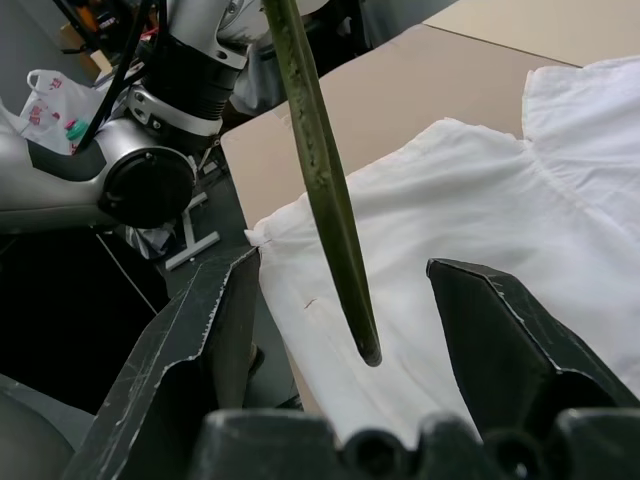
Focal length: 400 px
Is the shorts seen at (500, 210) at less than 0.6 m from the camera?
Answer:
Yes.
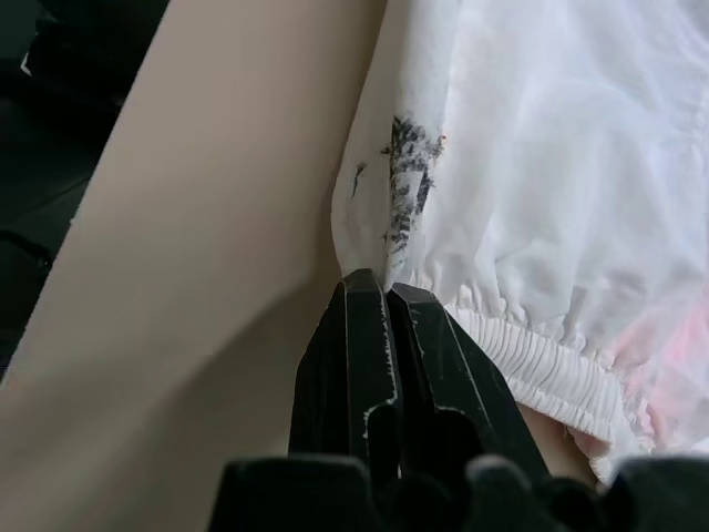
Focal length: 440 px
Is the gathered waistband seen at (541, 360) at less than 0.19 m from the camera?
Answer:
Yes.
